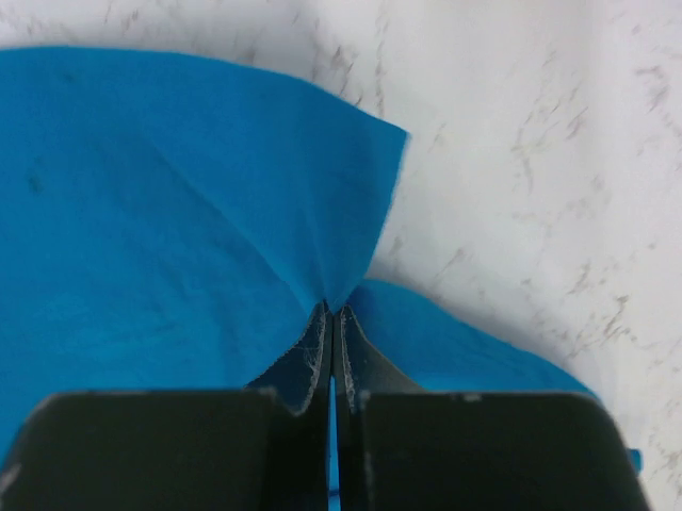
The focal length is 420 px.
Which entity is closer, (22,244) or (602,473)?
(602,473)

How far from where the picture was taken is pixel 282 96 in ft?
0.555

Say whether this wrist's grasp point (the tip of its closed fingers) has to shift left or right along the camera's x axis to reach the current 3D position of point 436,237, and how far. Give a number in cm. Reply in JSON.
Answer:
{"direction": "right", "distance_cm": 4.8}

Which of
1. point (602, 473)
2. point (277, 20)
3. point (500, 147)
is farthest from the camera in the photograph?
point (500, 147)

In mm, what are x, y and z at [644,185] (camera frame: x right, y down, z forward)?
(149, -35, 201)

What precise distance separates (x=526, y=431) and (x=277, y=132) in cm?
15.8

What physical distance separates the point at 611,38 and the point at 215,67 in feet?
0.562

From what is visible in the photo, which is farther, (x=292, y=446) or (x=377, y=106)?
(x=377, y=106)

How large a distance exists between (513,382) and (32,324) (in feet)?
0.761

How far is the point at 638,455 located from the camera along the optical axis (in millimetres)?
242

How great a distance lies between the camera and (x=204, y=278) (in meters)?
0.188

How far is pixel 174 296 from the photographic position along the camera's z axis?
0.189 meters

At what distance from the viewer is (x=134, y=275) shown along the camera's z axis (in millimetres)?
185

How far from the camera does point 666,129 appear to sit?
195 millimetres

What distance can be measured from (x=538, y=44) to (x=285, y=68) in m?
0.111

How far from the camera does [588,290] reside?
0.212 m

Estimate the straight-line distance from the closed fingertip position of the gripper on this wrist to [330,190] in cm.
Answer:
5.6

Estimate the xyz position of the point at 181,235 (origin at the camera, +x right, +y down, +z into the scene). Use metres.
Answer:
(-0.069, -0.009, 0.183)

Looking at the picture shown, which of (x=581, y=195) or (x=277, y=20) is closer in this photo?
(x=277, y=20)

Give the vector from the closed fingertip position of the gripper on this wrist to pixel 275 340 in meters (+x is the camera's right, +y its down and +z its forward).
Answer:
(-0.028, 0.018, 0.044)

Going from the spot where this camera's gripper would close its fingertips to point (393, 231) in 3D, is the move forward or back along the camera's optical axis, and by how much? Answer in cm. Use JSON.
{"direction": "forward", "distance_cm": 4.5}

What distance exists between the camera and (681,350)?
228 millimetres

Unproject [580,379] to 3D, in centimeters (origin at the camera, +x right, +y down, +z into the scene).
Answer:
(13.2, 6.7, 22.6)

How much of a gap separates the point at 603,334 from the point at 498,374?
0.063 metres

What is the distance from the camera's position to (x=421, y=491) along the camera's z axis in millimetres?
29

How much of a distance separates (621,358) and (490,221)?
0.370 ft

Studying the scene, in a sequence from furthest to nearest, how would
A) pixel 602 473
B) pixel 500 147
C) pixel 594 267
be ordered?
1. pixel 594 267
2. pixel 500 147
3. pixel 602 473
